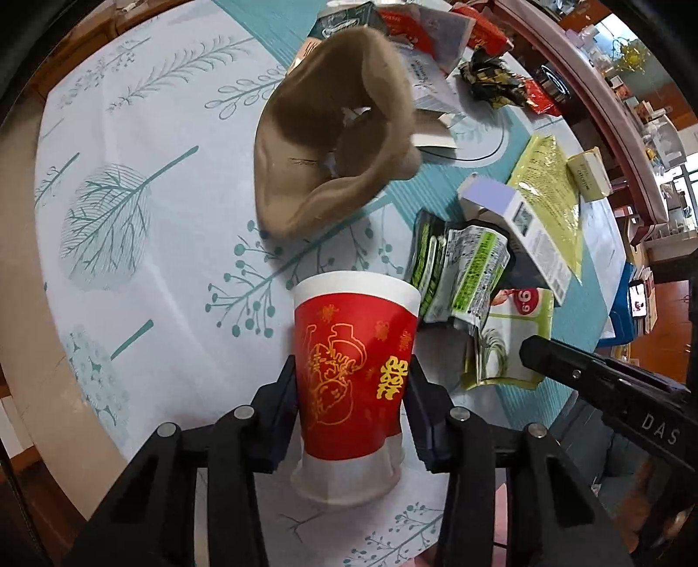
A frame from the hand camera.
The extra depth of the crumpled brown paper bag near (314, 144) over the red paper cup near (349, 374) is 5.3 cm.
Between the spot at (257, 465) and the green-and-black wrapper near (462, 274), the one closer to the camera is the spot at (257, 465).
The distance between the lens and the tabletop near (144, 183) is 12.1 cm.
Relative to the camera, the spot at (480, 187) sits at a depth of 15.1 cm.
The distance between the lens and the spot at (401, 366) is 9.3 cm.
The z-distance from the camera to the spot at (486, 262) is 13.2 cm.
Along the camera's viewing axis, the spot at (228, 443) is 6.0 cm out.
